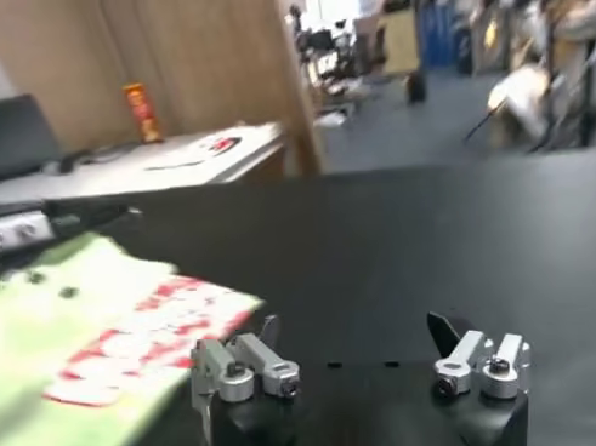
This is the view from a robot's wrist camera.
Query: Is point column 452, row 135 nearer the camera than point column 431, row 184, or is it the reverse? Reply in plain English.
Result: Comparing how far point column 452, row 135 and point column 431, row 184 are from the camera, the nearer is point column 431, row 184.
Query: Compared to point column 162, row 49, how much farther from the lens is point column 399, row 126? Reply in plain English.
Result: The offset in depth of point column 399, row 126 relative to point column 162, row 49 is 2.5 m.
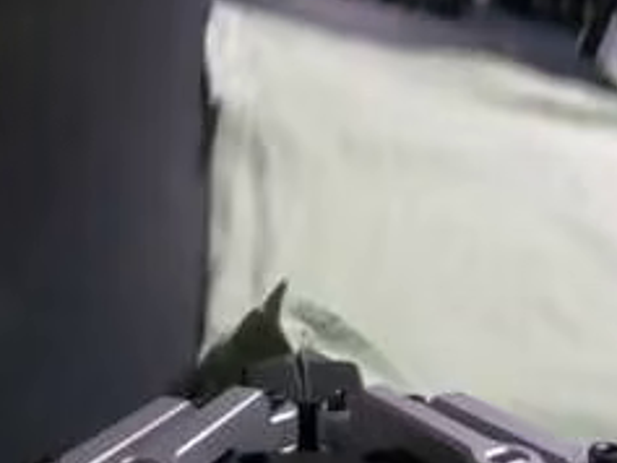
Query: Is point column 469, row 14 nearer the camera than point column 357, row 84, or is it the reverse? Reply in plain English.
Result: Comparing how far point column 469, row 14 and point column 357, row 84 are from the camera, the nearer is point column 357, row 84.
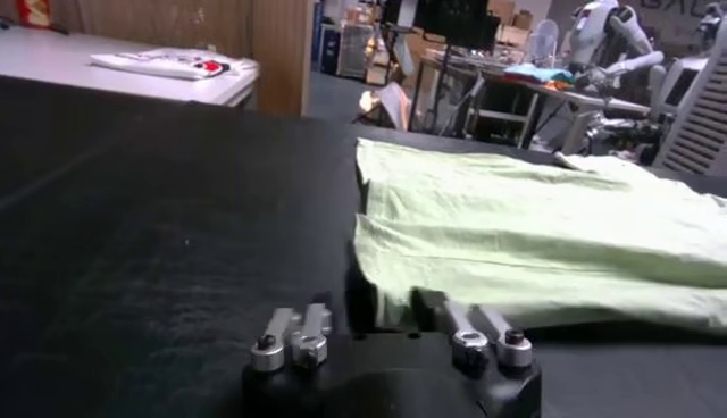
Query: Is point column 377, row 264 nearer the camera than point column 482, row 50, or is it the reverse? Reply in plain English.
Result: Comparing how far point column 377, row 264 and point column 482, row 50 are from the camera, the nearer is point column 377, row 264.
